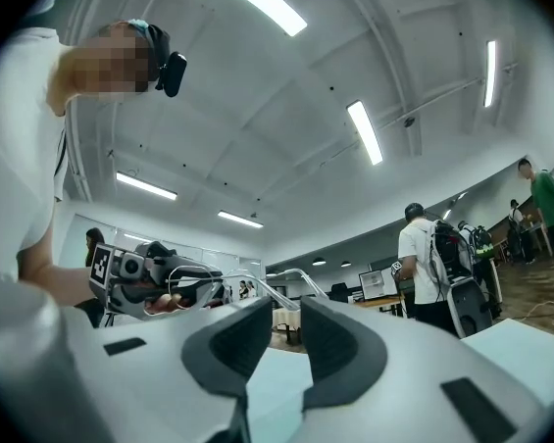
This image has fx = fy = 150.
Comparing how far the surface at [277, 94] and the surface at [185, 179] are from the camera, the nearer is the surface at [277, 94].
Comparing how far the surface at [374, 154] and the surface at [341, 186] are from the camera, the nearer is the surface at [374, 154].
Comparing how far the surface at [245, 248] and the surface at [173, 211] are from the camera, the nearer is the surface at [173, 211].
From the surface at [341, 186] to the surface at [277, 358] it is 13.1 feet.
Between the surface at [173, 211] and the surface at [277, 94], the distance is 12.7 feet.
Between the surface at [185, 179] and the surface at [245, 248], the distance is 9.2 feet.
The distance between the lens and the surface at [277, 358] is 2.0 feet.
